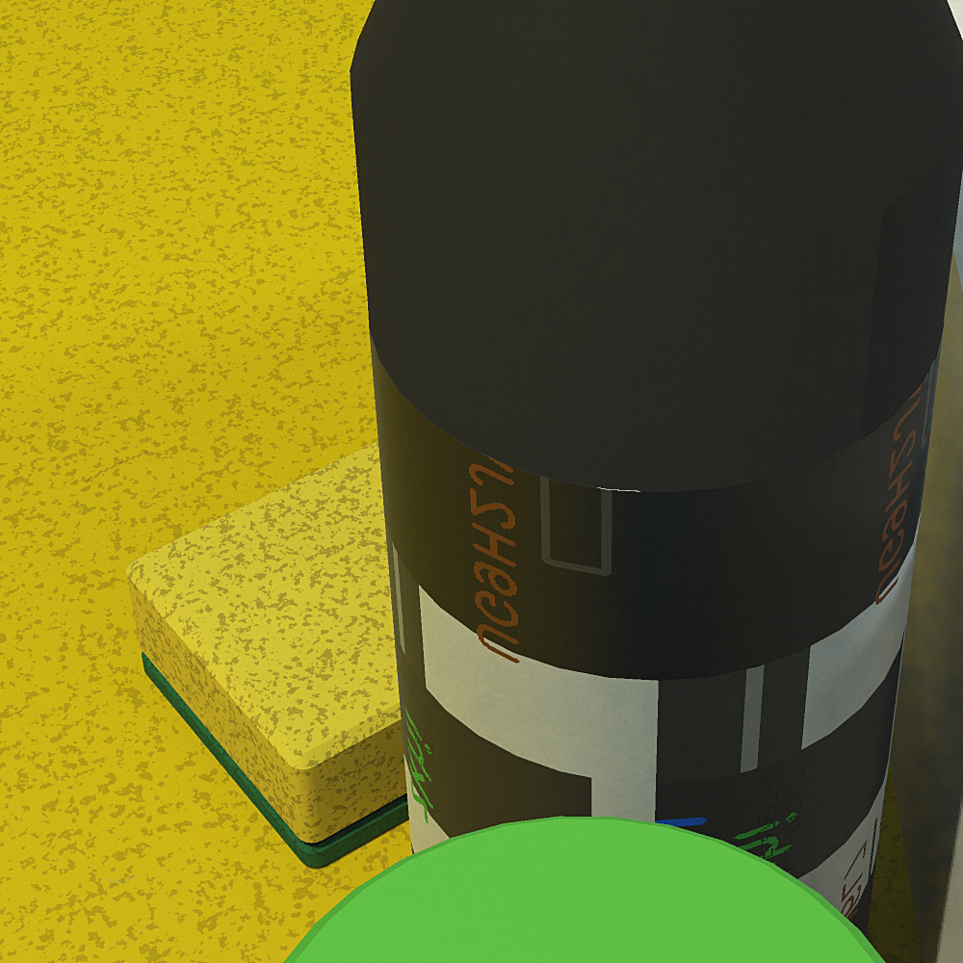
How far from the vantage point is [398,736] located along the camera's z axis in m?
0.439

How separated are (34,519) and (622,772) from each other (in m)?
0.214

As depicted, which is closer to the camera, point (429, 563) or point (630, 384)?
point (630, 384)

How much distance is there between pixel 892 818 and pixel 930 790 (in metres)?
0.038

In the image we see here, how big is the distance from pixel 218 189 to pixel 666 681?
0.998 feet

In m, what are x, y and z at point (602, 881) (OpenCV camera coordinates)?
(0.013, 0.044, 0.272)

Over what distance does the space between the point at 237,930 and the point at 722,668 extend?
0.486ft

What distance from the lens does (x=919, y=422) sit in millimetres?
320

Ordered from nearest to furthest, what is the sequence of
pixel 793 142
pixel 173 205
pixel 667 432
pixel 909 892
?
pixel 793 142 → pixel 667 432 → pixel 909 892 → pixel 173 205

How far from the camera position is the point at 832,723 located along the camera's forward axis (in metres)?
0.343

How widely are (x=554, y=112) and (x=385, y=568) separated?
19.8 centimetres

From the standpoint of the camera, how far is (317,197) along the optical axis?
0.595m

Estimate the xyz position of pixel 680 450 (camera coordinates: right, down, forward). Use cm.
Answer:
(2.4, -0.4, 29.6)

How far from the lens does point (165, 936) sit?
0.439 metres

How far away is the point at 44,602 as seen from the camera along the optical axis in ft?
1.639

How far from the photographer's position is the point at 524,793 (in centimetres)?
34.8

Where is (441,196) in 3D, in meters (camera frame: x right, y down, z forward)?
(-0.005, -0.033, 0.284)

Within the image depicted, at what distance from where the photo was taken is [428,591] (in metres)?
0.336

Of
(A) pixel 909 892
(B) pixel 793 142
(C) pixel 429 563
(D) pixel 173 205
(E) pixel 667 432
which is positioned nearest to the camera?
(B) pixel 793 142

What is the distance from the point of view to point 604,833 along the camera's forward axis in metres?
0.277

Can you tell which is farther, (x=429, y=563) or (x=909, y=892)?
(x=909, y=892)

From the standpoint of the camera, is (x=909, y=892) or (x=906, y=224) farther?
(x=909, y=892)

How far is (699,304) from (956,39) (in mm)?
48
